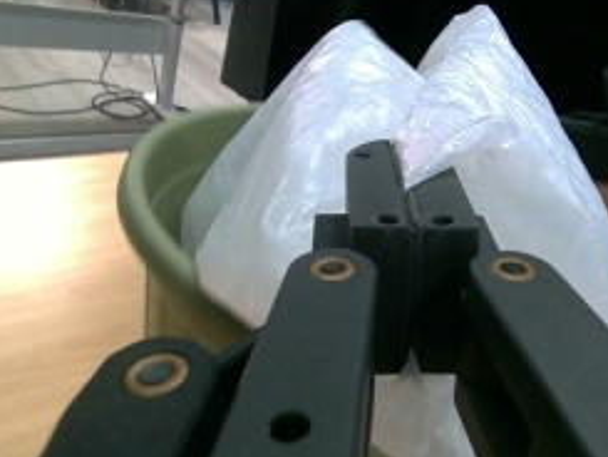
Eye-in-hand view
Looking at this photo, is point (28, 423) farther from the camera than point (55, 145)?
no
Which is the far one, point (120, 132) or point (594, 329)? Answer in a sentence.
That would be point (120, 132).
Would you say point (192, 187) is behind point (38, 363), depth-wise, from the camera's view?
no
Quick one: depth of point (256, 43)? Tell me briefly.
207.7 centimeters from the camera.
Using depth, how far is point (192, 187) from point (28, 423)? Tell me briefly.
Around 17.6 centimeters.
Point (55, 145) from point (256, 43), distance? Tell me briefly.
Straight line: 80.3 centimeters.
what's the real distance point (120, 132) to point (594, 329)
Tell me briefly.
Estimated: 209.0 centimeters.
